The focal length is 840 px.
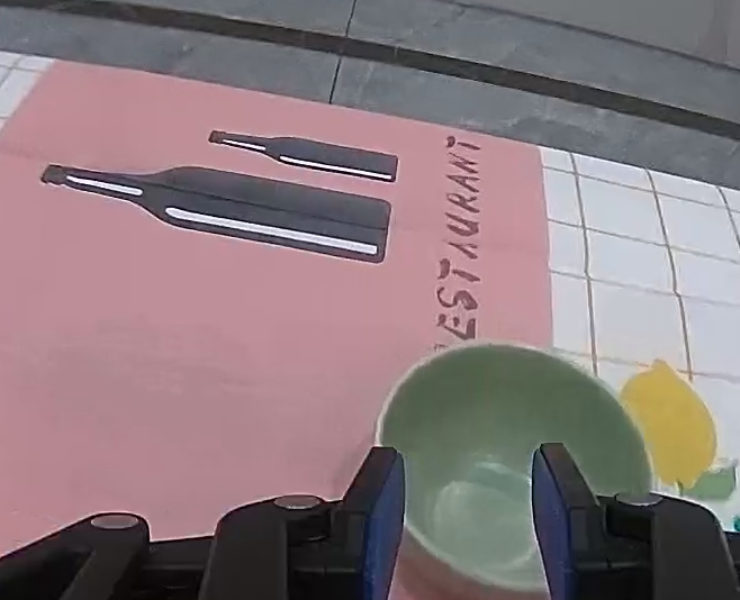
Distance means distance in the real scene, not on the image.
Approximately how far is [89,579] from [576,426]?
0.807ft

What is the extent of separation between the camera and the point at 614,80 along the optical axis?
1349 millimetres

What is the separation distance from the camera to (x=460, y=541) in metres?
0.299

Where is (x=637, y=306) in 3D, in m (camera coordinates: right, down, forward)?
(0.134, 0.004, 0.408)

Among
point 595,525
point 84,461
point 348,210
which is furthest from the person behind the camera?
point 348,210

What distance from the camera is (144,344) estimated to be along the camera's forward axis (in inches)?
13.67

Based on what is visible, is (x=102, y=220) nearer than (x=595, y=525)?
No

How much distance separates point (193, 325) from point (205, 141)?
0.124 meters

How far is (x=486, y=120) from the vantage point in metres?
1.208

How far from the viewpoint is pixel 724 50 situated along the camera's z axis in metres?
1.428

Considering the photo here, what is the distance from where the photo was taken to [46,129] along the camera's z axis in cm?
42.4

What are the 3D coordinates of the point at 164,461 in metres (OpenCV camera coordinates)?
(-0.080, 0.062, 0.314)

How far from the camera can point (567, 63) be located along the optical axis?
4.455ft

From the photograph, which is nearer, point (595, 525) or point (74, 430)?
point (595, 525)

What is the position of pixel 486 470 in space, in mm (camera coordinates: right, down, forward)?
(44, 65, 315)

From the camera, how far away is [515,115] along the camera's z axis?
1.232 meters

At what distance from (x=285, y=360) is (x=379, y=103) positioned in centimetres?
89.7

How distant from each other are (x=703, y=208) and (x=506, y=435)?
0.242 m

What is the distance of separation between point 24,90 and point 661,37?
1281 millimetres

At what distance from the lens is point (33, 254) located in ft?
1.211

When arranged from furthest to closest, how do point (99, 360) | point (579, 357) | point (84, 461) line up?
point (579, 357) → point (99, 360) → point (84, 461)

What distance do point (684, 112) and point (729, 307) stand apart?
101.8 cm

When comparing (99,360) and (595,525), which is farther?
(99,360)
